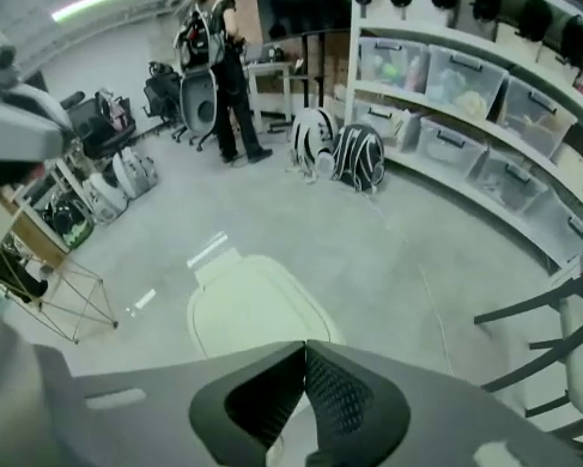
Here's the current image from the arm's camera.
Tell me whether the point at (353, 190) is closer to the camera than the point at (150, 153). Reply YES or NO. YES
How far is the person at (235, 90) from me, looking through this camera? Answer in m. Leave out the unit. 1.1
0.9 m — is the point at (357, 183) closer than that to the camera? Reply YES or NO. NO
